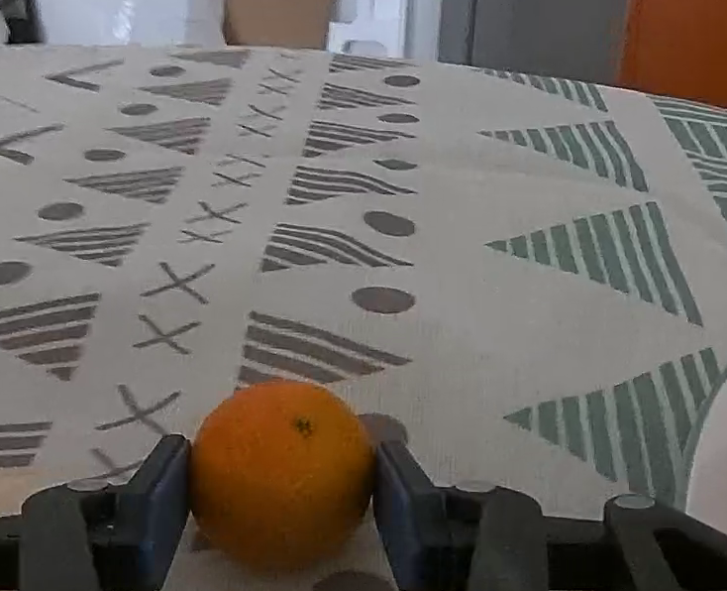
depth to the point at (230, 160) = 306 millimeters.
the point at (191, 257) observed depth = 242 millimeters.
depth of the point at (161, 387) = 205 millimeters.
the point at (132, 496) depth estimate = 101 millimeters.
